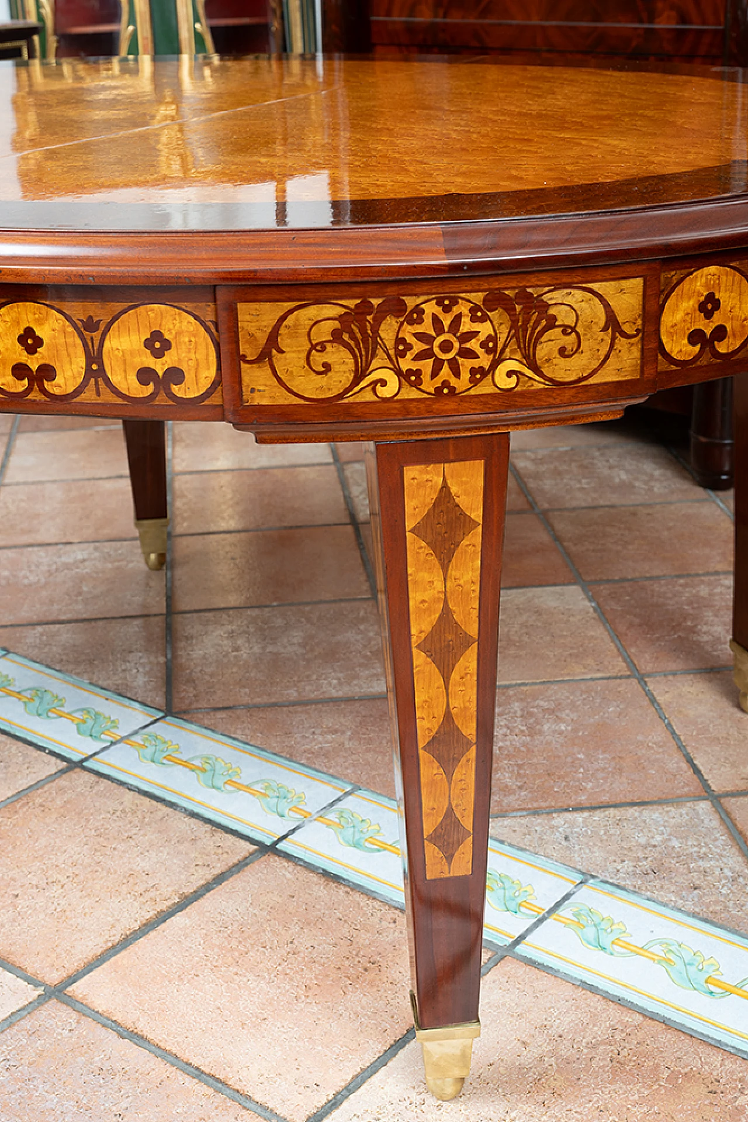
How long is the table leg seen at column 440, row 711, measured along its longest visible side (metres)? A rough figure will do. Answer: 0.6 metres
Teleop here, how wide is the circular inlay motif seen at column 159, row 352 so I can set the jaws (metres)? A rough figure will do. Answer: 0.1 metres
